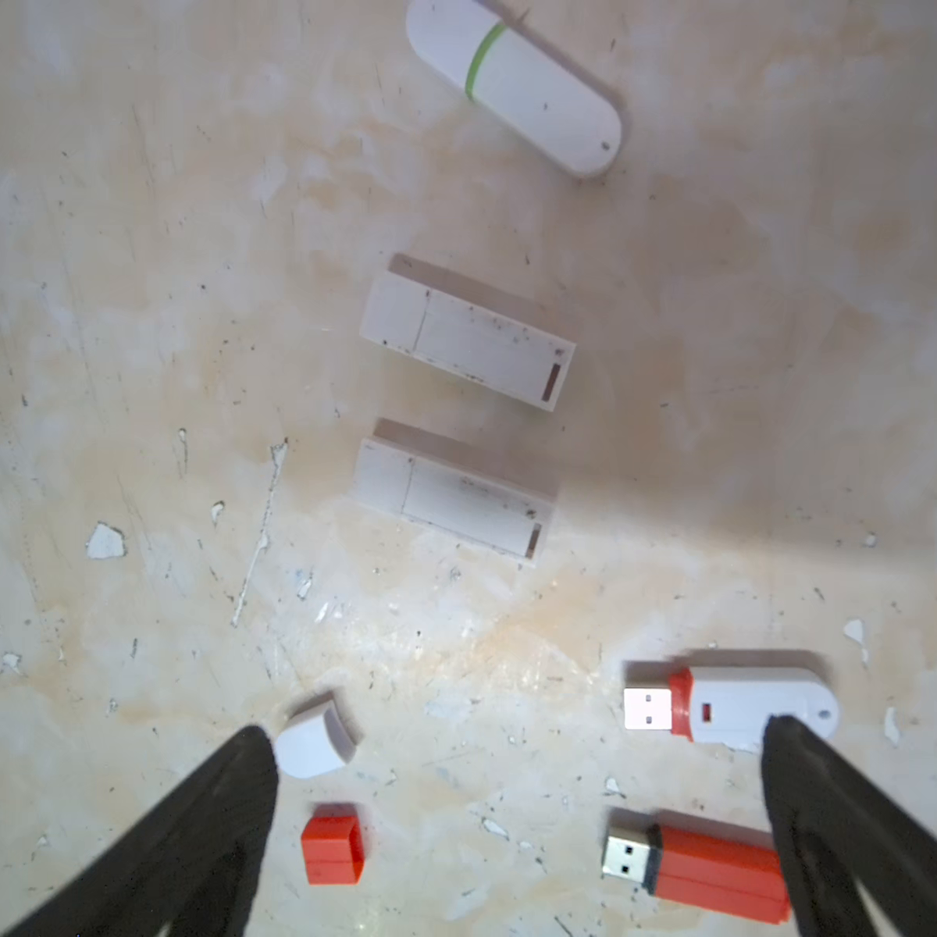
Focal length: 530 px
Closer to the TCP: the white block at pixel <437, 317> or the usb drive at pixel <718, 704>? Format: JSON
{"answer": "usb drive"}
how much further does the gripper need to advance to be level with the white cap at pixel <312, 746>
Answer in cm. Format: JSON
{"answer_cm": 4.1}
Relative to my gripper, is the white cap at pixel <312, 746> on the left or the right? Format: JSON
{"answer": "left"}
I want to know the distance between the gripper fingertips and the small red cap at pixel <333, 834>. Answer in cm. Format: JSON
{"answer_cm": 10.7}
